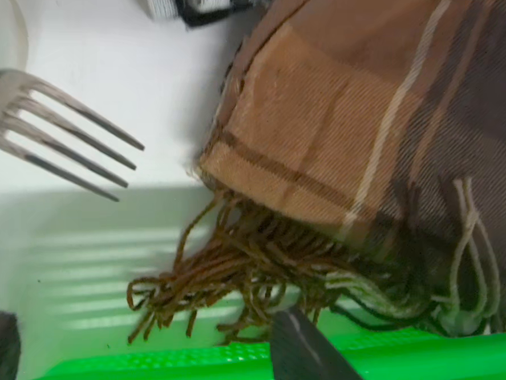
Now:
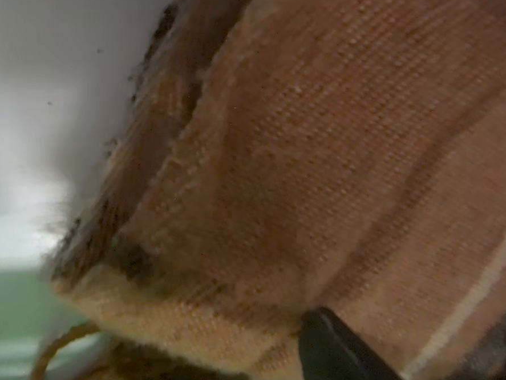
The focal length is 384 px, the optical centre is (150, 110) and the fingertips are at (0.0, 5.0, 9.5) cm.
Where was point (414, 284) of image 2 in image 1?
[340, 161]
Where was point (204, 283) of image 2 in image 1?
[255, 153]
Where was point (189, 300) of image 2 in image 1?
[251, 160]
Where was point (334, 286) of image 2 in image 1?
[306, 159]
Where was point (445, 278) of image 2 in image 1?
[353, 159]
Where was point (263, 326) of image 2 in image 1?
[280, 174]
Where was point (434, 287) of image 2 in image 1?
[349, 163]
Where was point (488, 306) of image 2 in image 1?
[379, 176]
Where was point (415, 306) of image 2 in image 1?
[344, 172]
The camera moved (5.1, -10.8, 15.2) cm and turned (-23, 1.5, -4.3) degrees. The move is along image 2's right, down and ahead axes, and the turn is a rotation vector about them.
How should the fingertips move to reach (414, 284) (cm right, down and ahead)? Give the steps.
Same point in image 1: (340, 161)
Lens distortion: small
Without the rotation = (340, 161) rotated by (23, -1.5, 4.3) degrees = (333, 19)
Parallax in y = 19 − 284 = -265 px
Pixels from centre = 19 − 110 = -91 px
Depth = (focal length × move down − pixels from centre × move ahead) ÷ parallax = (384 × (-10.8) − (-91) × 15.2) ÷ (-265) = (-4147.2 − (-1383.2)) ÷ (-265) = -2764 ÷ (-265) = 10.4 cm
Right of the camera ≈ 7.2 cm
Down from the camera ≈ 4.5 cm
Offset = (right, down, depth) − fingertips = (7.2, 4.5, 10.4) − (0.0, 5.0, 9.5) = (7.2, -0.5, 0.9) cm
Between the fingers? no
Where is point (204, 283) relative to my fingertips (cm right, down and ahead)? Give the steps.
Same point in image 1: (255, 153)
Lens distortion: small
Without the rotation = (255, 153) rotated by (23, -1.5, 4.3) degrees = (250, 4)
Parallax in y = 4 − 283 = -279 px
Pixels from centre = 4 − 110 = -106 px
Depth = (focal length × move down − pixels from centre × move ahead) ÷ parallax = (384 × (-10.8) − (-106) × 15.2) ÷ (-279) = (-4147.2 − (-1611.2)) ÷ (-279) = -2536 ÷ (-279) = 9.1 cm
Right of the camera ≈ 1.3 cm
Down from the camera ≈ 3.8 cm
Offset = (right, down, depth) − fingertips = (1.3, 3.8, 9.1) − (0.0, 5.0, 9.5) = (1.3, -1.2, -0.4) cm
Between the fingers? maybe
